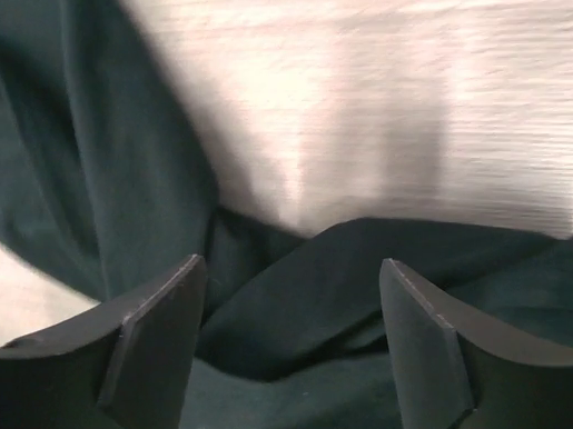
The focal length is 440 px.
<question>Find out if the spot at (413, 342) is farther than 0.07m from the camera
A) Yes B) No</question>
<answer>A</answer>
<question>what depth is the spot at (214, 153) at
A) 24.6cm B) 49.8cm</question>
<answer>A</answer>
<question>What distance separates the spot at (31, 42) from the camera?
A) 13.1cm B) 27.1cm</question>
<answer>B</answer>
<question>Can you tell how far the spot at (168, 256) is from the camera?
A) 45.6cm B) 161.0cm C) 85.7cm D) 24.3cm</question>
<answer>D</answer>
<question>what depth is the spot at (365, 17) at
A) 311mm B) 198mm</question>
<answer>B</answer>
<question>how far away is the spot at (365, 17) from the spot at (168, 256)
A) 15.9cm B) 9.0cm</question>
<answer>A</answer>
